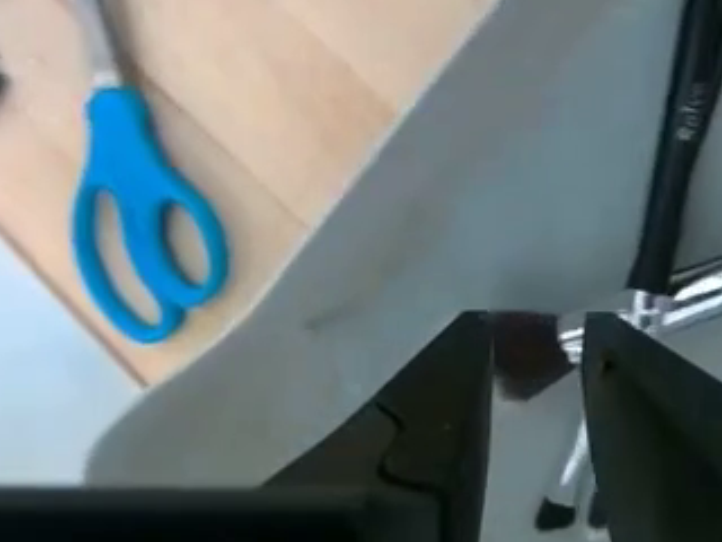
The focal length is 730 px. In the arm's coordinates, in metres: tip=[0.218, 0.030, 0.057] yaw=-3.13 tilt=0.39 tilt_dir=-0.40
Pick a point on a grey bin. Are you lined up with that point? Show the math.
Grey bin: at (492, 145)
Spot straight below the gripper: (620, 237)
Gap right in the picture ≈ -0.033 m
Gap up in the picture ≈ 0.020 m
Picture right, in the arm's axes = (cos(yaw), sin(yaw)) = (cos(-3.13), sin(-3.13)) = (-1.000, -0.012)
Picture up, in the arm's axes = (-sin(yaw), cos(yaw)) = (0.012, -1.000)
Move = gap right × picture right + gap up × picture up = -0.033 × (-1.000, -0.012) + 0.020 × (0.012, -1.000) = (0.033, -0.020) m
Goal = tip + move = (0.218, 0.030) + (0.033, -0.020) = (0.251, 0.010) m
Distance to move = √(0.033² + (-0.020)²) = 0.039 m
Lined up (within 0.02 m)? 0.039 ≥ 0.02, so no
